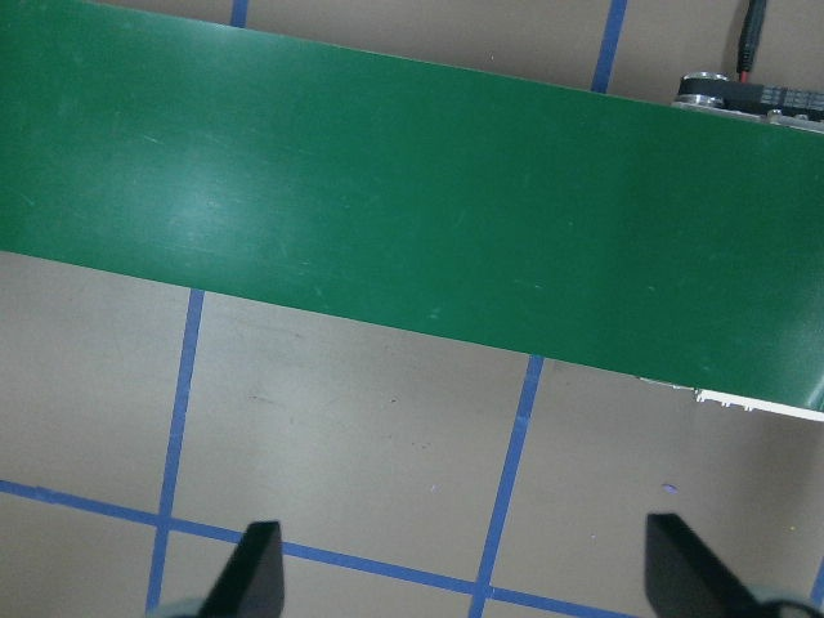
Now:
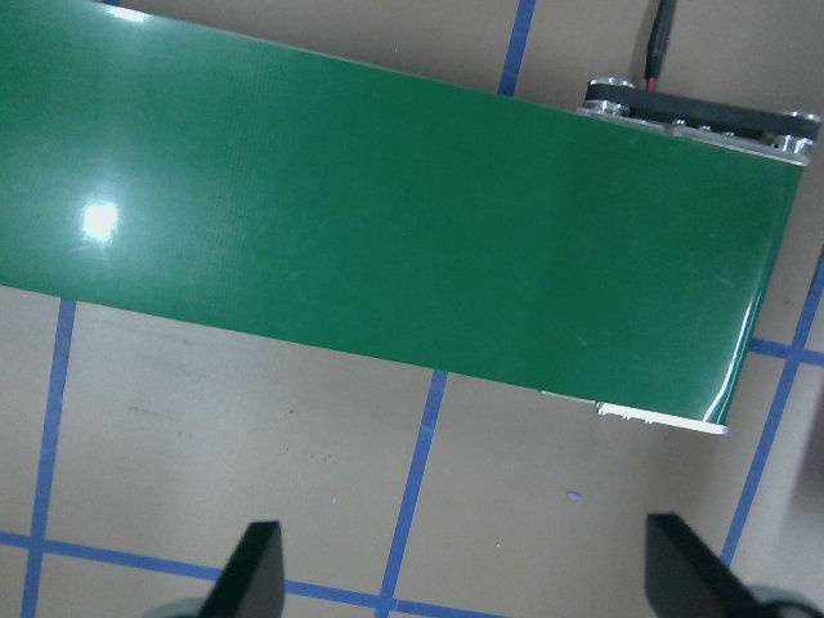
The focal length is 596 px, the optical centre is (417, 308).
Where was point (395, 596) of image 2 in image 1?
[492, 584]
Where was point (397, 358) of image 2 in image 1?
[499, 344]
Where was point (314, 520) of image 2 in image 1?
[415, 506]
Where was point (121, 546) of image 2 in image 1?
[238, 526]
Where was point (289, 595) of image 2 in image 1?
[390, 578]
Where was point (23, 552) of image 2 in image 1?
[152, 530]
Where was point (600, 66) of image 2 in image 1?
[692, 63]
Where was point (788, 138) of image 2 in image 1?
out of view
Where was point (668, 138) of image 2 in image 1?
[764, 126]
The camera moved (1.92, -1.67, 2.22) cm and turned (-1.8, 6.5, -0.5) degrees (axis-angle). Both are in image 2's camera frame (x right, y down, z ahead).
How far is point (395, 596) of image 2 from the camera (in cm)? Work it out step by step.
Match in image 1: (492, 584)
Lens distortion: small
With the camera's turn undone = (492, 584) rotated by (1.8, -6.5, 0.5) degrees = (421, 560)
Parallax in y = 560 − 596 = -36 px
Pixels from centre = 560 − 308 = 252 px
Depth = (focal length × move down − pixels from centre × move ahead) / parallax = (596 × (-1.67) − 252 × 2.22) / (-36) = (-995.32 − 559.44) / (-36) = -1554.76 / (-36) = 43.2 cm
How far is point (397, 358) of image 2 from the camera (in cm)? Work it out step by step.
Match in image 1: (499, 344)
Lens distortion: small
With the camera's turn undone = (499, 344) rotated by (1.8, -6.5, 0.5) degrees = (431, 325)
Parallax in x = 431 − 397 = 34 px
Pixels from centre = 431 − 417 = 14 px
Depth = (focal length × move right − pixels from centre × move ahead) / parallax = (596 × 1.92 − 14 × 2.22) / 34 = (1144.32 − 31.08) / 34 = 1113.24 / 34 = 32.7 cm
